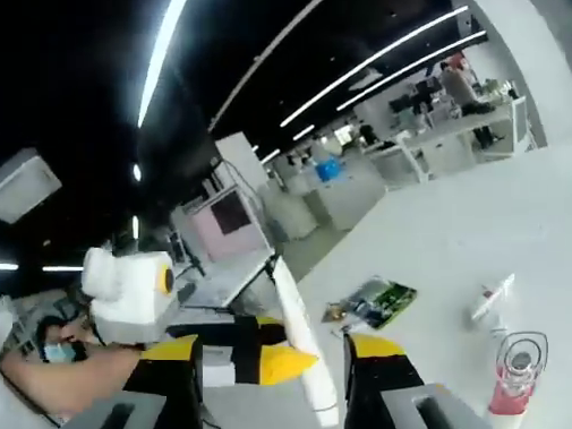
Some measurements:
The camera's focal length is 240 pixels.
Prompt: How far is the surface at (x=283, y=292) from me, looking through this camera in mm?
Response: Roughly 184mm

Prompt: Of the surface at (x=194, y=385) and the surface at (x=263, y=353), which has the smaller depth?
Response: The surface at (x=194, y=385)

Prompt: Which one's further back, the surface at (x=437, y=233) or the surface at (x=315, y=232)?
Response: The surface at (x=315, y=232)

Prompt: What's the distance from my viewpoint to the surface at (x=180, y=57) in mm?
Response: Roughly 2225mm

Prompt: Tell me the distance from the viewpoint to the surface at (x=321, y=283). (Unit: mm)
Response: Roughly 685mm

